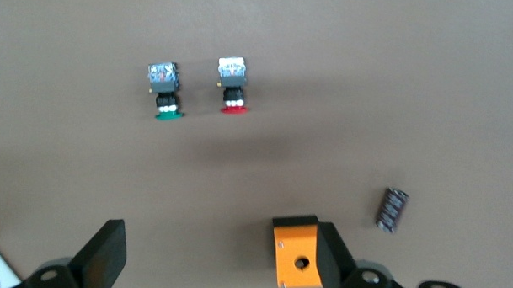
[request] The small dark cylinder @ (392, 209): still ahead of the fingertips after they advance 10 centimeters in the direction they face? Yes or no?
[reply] yes
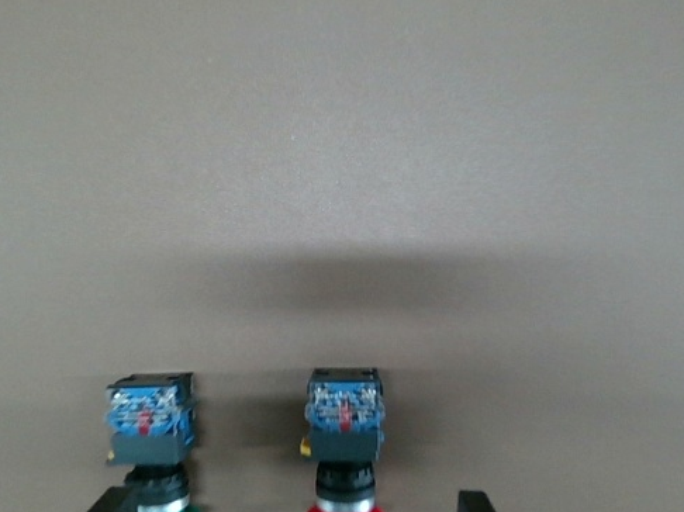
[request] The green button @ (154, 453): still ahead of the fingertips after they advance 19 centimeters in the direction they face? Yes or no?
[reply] no
